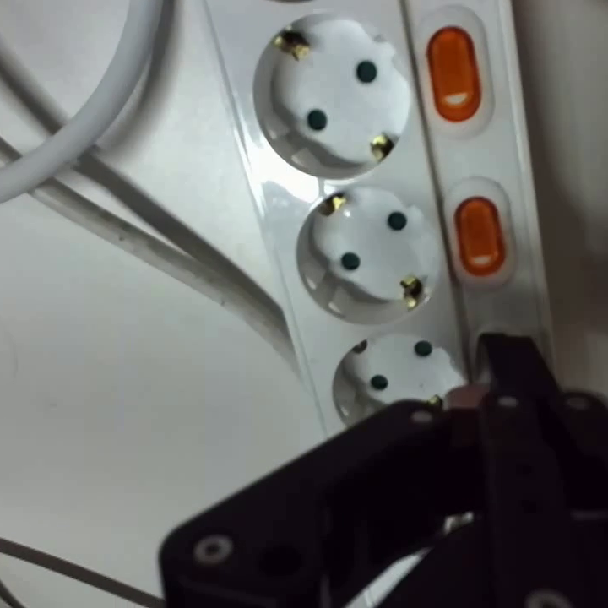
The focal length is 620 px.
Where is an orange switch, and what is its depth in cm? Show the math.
Location: (452, 53)
Opposite edges: (430, 78), (478, 70)
Size in pixels = sqrt((478 - 430)^2 + (78 - 70)^2) = 49 px
Real size: about 1.1 cm
Depth = focal length * real size / size in pixels = 620 * 1.1 / 49 = 13.9 cm
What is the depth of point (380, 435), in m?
0.113
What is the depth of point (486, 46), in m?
0.149
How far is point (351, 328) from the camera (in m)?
0.174
